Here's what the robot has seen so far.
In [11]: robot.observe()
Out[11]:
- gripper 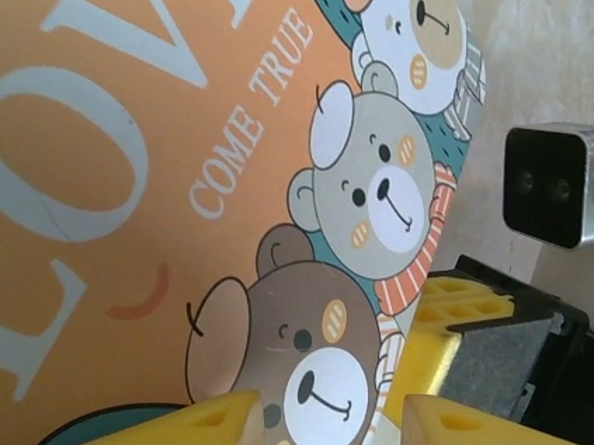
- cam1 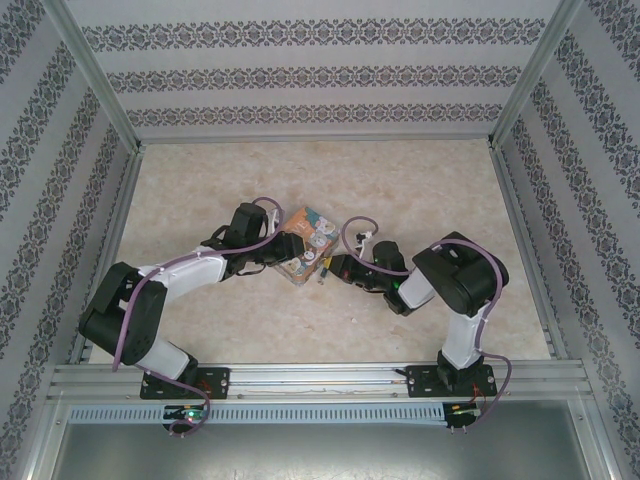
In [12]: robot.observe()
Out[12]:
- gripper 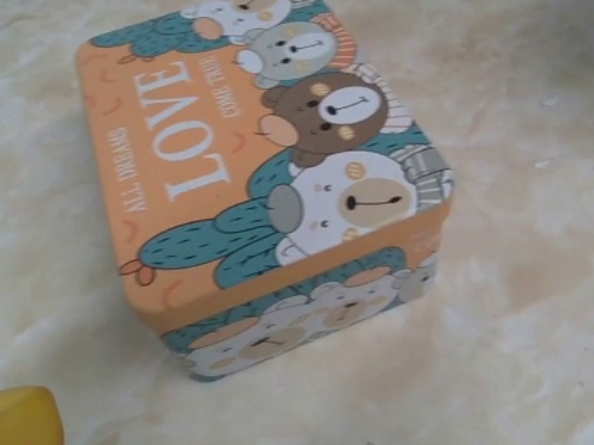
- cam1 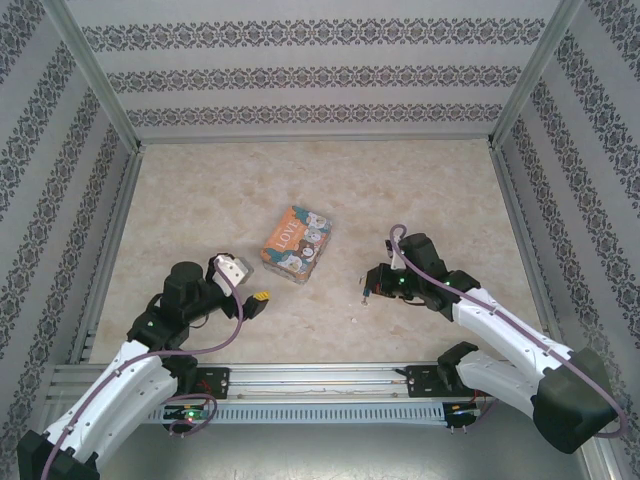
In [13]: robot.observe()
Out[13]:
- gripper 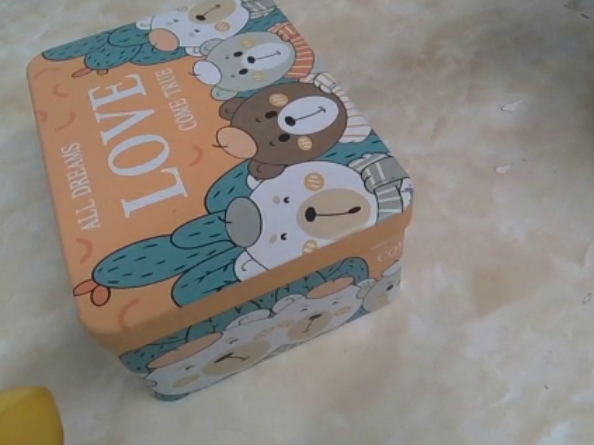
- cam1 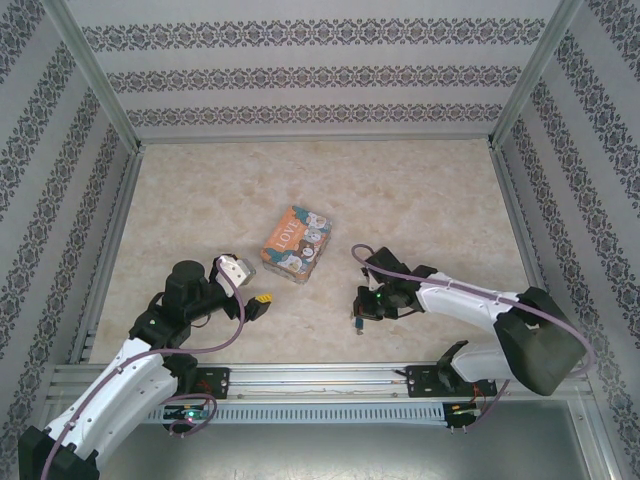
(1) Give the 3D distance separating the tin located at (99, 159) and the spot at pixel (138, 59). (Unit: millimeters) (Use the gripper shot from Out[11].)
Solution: 17 millimeters.
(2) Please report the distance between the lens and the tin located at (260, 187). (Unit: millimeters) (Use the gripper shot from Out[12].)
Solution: 215 millimeters.
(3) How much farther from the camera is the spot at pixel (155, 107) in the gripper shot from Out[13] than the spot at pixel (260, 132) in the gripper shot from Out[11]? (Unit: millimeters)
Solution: 144 millimeters.
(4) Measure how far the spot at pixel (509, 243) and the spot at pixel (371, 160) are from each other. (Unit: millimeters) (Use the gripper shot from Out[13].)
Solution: 101 millimeters.
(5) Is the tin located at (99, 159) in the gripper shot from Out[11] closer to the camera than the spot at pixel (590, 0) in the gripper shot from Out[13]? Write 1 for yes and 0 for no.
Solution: 1
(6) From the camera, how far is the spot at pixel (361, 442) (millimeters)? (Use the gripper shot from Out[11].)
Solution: 125 millimeters.
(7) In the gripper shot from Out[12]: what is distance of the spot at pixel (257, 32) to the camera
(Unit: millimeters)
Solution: 275 millimeters.
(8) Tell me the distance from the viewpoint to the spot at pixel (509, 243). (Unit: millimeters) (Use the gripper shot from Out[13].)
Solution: 272 millimeters.
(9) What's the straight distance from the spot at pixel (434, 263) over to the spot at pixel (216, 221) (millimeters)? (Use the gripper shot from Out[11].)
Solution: 202 millimeters.
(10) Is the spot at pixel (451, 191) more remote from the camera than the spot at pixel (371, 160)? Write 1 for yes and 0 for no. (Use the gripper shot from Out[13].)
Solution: 1
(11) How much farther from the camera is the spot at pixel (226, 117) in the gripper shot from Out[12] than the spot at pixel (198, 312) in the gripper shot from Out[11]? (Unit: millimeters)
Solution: 145 millimeters.
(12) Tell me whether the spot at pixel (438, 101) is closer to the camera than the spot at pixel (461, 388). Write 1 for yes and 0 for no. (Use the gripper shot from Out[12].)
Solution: 0
